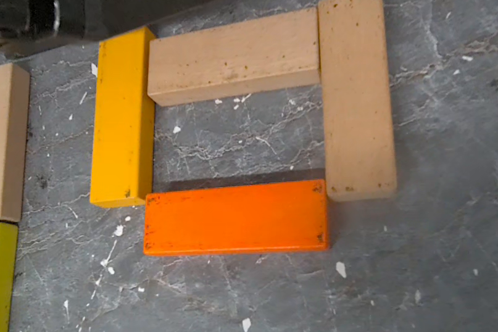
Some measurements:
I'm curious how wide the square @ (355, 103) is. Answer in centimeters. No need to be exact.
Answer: 11
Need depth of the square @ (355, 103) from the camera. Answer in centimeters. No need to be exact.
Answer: 18
